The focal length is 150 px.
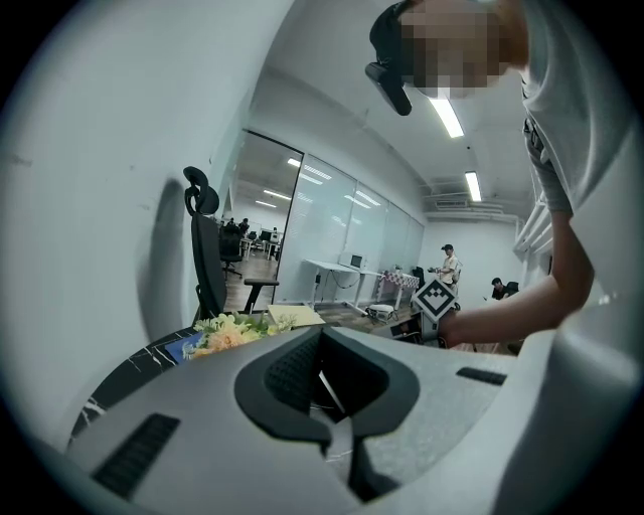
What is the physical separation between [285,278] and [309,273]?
1.355 ft

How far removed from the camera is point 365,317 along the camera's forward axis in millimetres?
2455

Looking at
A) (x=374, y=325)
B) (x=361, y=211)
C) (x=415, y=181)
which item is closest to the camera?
(x=374, y=325)

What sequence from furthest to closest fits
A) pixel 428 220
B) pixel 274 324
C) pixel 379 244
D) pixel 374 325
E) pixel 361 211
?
pixel 428 220 → pixel 379 244 → pixel 361 211 → pixel 374 325 → pixel 274 324

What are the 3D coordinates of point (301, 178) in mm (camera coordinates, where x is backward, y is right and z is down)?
(-2074, -305, -1136)

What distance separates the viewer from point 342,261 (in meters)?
2.598

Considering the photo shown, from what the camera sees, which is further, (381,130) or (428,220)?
(428,220)

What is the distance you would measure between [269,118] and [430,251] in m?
5.304

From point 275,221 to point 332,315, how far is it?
2.610 meters

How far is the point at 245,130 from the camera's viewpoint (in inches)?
59.49

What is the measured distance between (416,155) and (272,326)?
3867 mm

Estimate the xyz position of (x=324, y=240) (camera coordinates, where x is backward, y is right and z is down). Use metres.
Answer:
(-2.486, 0.038, -0.247)

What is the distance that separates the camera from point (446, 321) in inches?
8.93

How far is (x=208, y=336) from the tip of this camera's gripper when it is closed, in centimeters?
25.3

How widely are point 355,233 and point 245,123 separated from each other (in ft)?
8.092

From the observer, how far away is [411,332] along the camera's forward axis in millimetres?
254

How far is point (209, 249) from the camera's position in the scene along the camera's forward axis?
57.3cm

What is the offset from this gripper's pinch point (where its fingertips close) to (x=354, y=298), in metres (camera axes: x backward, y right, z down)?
(-2.970, 0.673, 0.837)

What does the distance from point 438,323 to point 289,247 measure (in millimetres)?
2090

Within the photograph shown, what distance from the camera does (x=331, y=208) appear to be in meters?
2.443

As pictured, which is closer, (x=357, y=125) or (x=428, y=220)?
(x=357, y=125)

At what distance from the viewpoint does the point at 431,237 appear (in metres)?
4.322

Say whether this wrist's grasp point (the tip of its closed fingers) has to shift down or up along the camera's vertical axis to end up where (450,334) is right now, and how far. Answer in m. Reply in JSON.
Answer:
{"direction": "down", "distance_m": 0.095}

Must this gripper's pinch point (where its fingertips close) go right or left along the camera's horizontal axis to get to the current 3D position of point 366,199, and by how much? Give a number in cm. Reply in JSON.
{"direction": "right", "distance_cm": 86.6}

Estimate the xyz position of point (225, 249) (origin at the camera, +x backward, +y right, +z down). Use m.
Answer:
(-2.752, -1.930, -0.119)

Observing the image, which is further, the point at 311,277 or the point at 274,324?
the point at 311,277

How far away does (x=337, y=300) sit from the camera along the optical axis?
2.834 meters
